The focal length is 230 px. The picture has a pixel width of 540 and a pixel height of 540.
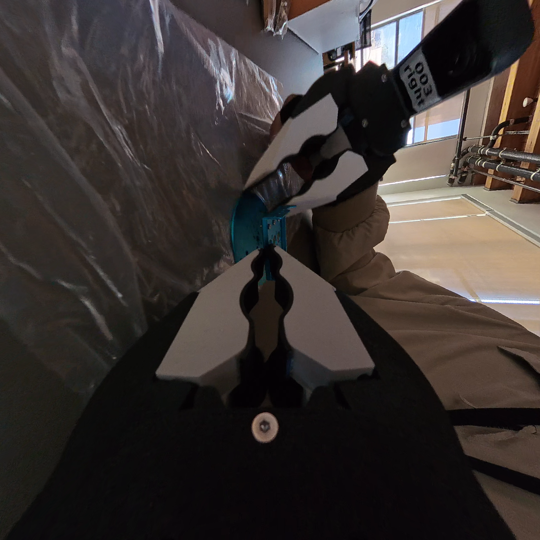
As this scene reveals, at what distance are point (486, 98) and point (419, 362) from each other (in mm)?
6603

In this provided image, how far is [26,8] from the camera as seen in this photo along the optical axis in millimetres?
65

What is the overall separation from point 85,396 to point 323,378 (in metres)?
0.080

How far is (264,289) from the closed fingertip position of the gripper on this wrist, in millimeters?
72

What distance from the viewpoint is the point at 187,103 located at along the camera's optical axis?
12.4 centimetres

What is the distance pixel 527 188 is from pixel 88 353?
490.7 centimetres

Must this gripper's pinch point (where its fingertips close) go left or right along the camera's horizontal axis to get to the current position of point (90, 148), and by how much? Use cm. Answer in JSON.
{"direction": "left", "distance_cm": 6.3}

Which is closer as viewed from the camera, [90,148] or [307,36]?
[90,148]

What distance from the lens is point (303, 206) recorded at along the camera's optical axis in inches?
7.42

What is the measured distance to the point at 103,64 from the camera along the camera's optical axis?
0.083 metres

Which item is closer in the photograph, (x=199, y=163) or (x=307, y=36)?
(x=199, y=163)

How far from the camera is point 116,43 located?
88mm

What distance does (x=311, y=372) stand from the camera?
0.220ft

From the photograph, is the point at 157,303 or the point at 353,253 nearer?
the point at 157,303

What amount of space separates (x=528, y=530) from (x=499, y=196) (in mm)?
5632

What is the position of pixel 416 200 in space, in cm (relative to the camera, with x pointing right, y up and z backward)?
(319.1, 151.8, -492.0)

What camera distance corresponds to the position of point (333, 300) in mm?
91

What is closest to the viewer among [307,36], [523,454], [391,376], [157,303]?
[391,376]

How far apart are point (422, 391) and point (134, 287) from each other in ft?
0.348

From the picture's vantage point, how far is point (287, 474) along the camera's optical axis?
43 mm

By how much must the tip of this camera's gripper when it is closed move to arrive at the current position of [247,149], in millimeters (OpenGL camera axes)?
(-19, 85, -35)

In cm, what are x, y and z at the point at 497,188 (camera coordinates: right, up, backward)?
(430.1, 153.5, -428.5)

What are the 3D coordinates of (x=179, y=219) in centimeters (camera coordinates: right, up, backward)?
(-4.7, 2.6, -11.8)

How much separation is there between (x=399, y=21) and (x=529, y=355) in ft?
22.090

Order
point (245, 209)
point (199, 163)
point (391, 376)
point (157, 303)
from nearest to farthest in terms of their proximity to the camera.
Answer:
1. point (391, 376)
2. point (157, 303)
3. point (199, 163)
4. point (245, 209)

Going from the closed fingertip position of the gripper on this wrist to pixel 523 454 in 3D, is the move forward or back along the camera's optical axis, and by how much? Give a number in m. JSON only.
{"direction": "forward", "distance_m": 0.063}

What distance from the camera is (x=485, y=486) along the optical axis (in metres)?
0.207
